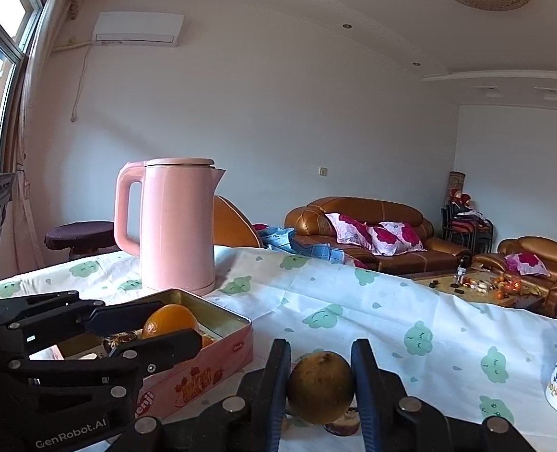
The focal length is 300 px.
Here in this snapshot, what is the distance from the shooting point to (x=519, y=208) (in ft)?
10.153

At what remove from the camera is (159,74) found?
2.220 meters

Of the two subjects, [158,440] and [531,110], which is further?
[531,110]

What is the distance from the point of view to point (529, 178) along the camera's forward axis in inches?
116.78

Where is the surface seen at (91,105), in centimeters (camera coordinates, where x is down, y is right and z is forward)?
(-108.1, -161.4, 199.7)

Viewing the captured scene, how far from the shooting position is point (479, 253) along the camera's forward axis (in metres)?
3.035

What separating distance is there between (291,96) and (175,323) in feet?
9.826

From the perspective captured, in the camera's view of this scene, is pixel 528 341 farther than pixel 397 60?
No

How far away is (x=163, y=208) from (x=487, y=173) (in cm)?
460.8

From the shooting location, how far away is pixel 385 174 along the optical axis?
3490 mm

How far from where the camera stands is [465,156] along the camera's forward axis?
12.887 ft

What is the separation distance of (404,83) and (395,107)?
0.429 m

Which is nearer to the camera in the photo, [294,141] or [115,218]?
[115,218]

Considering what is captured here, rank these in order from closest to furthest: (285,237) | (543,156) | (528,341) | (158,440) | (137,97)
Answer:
(158,440) → (528,341) → (285,237) → (137,97) → (543,156)

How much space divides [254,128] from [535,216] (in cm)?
373.3

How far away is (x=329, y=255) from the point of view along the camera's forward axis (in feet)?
5.515

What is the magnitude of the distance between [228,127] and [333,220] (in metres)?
1.310

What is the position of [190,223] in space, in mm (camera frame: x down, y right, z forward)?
(-7, -142, 459)

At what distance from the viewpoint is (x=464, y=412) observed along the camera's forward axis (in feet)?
0.677

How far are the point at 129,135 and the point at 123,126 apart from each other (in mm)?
111

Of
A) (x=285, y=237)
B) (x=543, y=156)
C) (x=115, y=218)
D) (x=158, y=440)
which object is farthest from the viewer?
(x=543, y=156)

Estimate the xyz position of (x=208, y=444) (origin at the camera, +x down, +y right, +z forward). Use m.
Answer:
(0.052, -0.019, 0.056)

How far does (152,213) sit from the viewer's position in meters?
0.452
